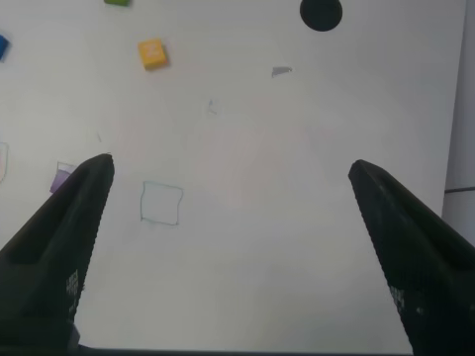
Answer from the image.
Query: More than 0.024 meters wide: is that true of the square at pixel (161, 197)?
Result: Yes.
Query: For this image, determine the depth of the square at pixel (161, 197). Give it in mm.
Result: 404 millimeters.
